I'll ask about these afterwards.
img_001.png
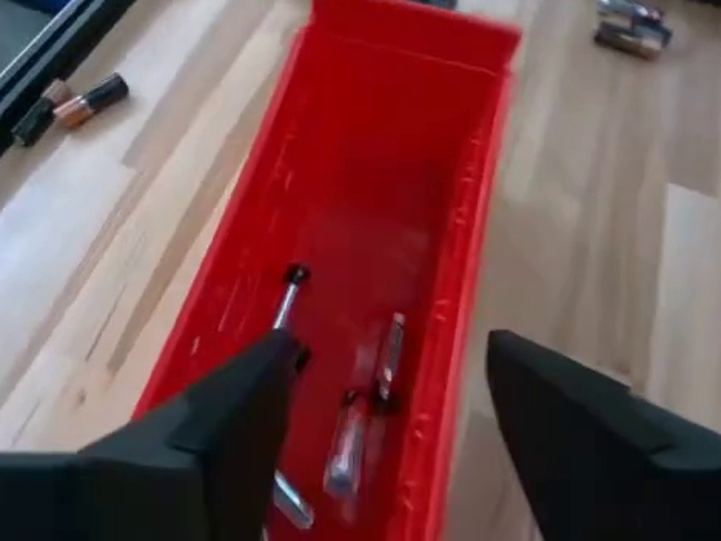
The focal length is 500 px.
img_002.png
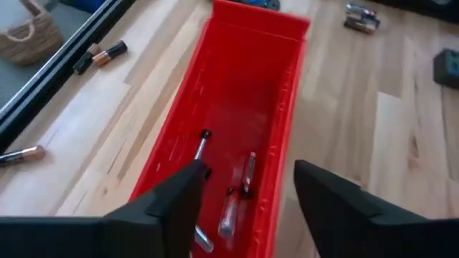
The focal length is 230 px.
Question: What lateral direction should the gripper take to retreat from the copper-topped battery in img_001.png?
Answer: right

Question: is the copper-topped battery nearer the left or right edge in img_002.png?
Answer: left

